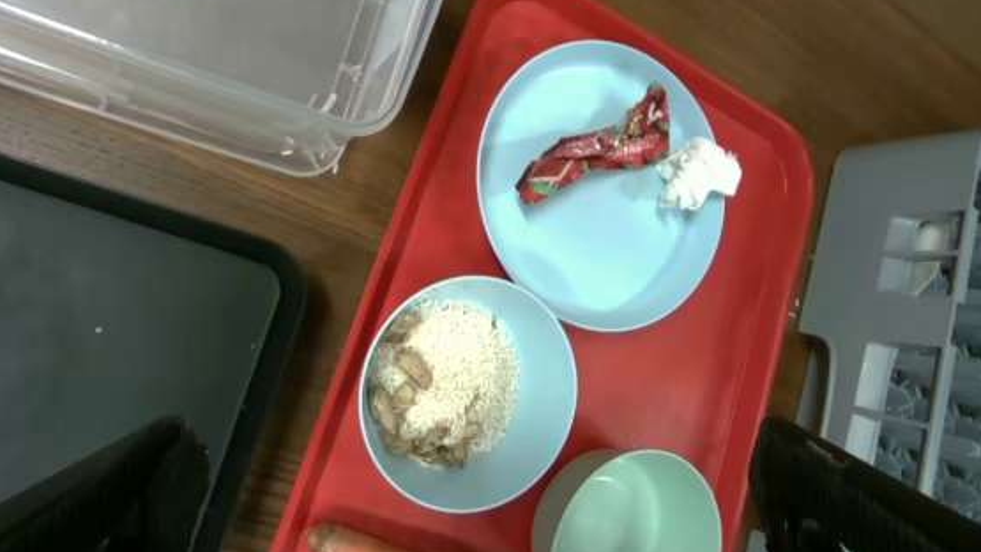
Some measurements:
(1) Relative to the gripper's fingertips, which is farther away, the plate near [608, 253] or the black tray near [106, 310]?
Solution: The plate
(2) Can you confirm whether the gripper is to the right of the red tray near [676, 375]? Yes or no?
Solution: No
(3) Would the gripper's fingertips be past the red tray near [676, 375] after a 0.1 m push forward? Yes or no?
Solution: No
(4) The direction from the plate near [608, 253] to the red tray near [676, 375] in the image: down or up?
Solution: Down
